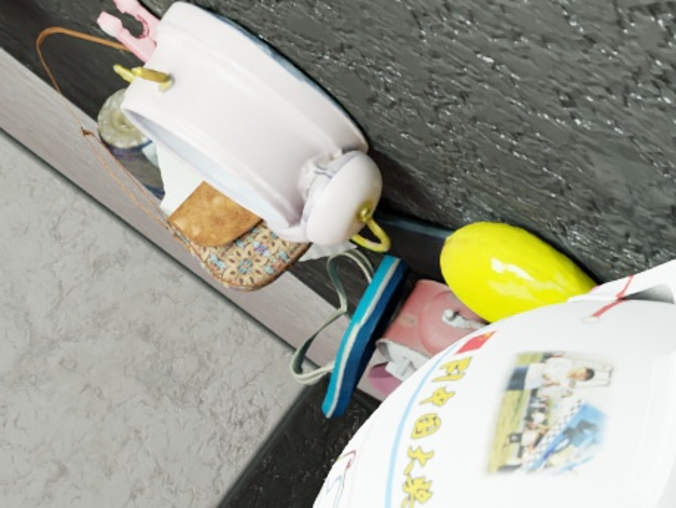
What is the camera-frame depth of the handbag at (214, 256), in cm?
75.8
